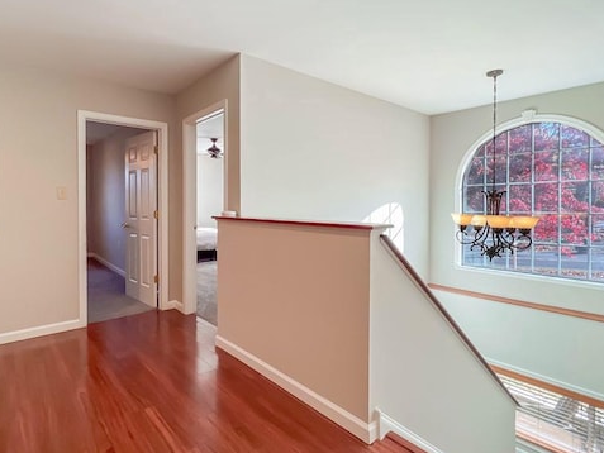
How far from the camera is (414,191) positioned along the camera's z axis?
5.07 meters

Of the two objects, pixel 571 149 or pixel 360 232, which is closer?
pixel 360 232

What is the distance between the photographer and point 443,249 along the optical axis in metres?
5.31

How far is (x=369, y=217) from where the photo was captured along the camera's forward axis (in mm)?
4335

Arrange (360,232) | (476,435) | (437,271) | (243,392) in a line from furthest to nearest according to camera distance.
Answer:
(437,271) → (476,435) → (243,392) → (360,232)

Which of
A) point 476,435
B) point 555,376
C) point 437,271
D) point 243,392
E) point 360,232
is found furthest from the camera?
point 437,271

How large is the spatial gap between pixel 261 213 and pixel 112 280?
136 inches

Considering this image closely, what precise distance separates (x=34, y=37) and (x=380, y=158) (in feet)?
12.0

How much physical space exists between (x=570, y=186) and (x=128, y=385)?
509cm

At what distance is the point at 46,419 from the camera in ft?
5.88

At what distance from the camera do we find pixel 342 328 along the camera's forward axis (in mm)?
1922

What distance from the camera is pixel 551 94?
433 centimetres

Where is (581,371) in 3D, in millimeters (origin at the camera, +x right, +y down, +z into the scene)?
(3077, 1605, 4157)

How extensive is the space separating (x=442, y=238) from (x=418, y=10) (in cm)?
362

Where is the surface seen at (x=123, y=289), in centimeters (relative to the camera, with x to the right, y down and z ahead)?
(-253, 88, 458)

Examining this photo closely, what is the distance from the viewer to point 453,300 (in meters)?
5.17

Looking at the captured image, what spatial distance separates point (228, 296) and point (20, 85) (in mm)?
2633

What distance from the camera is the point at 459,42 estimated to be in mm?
2863

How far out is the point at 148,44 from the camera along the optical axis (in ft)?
8.33

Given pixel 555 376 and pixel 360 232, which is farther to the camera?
pixel 555 376

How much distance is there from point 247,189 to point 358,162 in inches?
66.6

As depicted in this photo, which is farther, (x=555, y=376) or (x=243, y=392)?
(x=555, y=376)

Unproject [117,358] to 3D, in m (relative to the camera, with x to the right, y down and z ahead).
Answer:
(-1.46, 1.04, 2.56)
